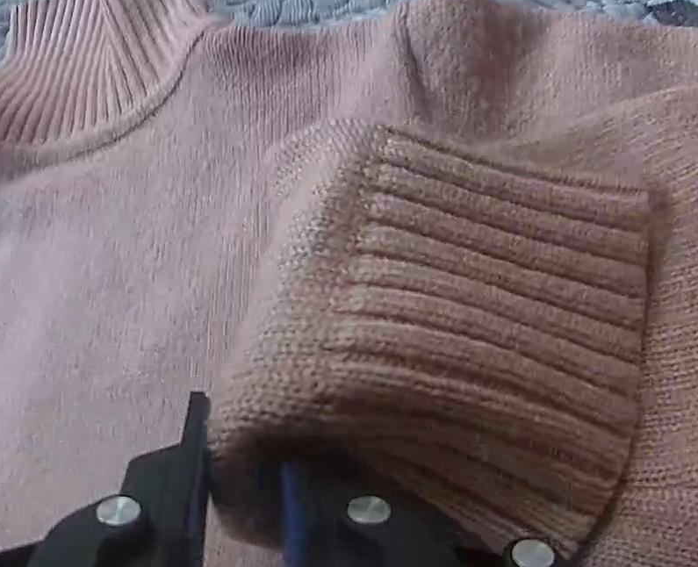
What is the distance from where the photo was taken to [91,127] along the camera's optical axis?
22.9 centimetres

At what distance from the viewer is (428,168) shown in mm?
121

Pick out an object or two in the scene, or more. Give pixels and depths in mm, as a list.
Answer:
- ribbed sleeve cuff (481, 299): 111 mm
- sweater (60, 266): 202 mm

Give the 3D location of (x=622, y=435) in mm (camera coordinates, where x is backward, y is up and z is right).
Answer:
(-108, -33, 63)

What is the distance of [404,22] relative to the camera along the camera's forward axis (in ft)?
0.551

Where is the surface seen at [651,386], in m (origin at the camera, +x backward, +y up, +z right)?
(-0.111, -0.023, 0.073)

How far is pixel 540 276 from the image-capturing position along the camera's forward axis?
0.384 feet

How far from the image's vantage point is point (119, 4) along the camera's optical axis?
236 millimetres

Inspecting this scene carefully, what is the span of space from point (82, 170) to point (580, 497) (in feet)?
0.761

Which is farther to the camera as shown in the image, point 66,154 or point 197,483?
point 66,154

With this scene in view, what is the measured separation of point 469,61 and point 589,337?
0.316 ft

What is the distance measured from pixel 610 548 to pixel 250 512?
0.273 feet

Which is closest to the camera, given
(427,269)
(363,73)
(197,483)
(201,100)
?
(197,483)

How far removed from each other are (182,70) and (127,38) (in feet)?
0.181

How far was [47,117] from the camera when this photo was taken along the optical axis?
239 mm

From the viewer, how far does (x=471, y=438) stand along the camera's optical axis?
10.4 cm

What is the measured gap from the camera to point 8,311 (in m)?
0.201

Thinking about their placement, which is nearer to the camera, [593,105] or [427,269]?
[427,269]
